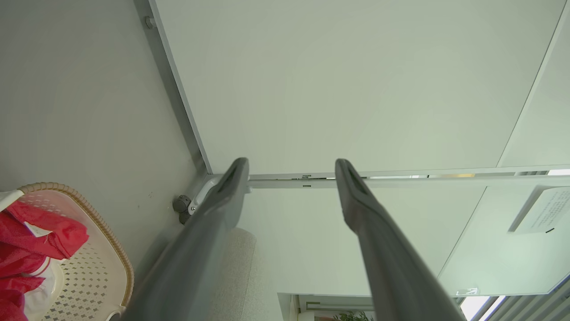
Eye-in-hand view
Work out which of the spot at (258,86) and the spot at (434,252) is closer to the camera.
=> The spot at (258,86).
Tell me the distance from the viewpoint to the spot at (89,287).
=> About 41.4 cm.
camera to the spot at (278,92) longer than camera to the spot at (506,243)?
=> No.
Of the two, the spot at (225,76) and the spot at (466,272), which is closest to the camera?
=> The spot at (225,76).
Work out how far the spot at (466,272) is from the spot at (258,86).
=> About 157.0 cm.
